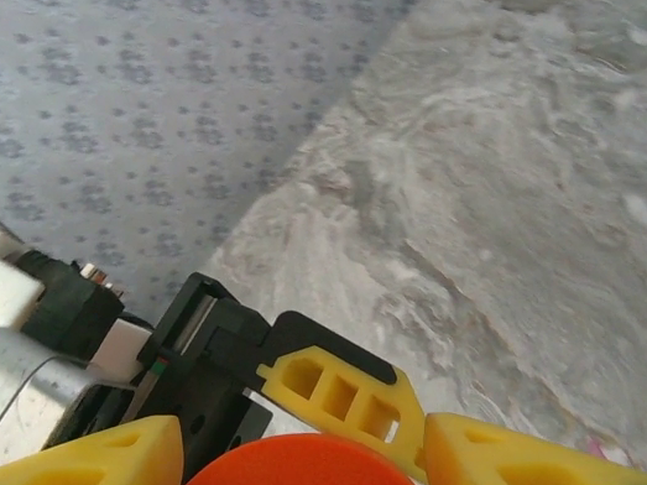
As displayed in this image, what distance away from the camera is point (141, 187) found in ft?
2.227

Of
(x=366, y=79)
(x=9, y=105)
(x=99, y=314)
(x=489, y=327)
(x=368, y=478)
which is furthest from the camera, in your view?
(x=366, y=79)

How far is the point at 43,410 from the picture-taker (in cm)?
7.9

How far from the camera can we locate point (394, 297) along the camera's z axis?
1.505ft

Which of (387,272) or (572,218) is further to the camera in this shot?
(387,272)

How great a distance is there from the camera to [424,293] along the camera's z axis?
44.1 centimetres

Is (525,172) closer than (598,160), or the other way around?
(598,160)

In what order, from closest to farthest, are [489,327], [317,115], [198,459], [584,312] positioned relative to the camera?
[198,459]
[584,312]
[489,327]
[317,115]

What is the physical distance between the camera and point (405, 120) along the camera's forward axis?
1.912ft

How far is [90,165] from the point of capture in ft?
2.076

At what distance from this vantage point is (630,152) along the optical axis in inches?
15.35

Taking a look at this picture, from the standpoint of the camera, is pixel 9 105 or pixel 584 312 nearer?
pixel 584 312

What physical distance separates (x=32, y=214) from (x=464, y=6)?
62.3cm

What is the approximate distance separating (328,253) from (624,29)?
350 millimetres

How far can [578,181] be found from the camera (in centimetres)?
40.5

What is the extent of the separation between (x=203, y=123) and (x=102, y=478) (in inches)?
26.27

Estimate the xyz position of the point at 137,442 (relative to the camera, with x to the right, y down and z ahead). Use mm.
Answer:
(-30, 33, 76)

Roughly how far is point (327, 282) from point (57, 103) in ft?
1.323

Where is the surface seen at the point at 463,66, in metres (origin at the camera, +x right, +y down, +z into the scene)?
(0.160, -0.203, 0.568)

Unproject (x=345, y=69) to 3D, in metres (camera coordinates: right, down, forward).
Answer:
(0.034, -0.268, 0.760)

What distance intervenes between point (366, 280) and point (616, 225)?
219mm

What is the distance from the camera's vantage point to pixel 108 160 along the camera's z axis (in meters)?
0.641

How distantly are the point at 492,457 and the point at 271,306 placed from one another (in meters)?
0.498
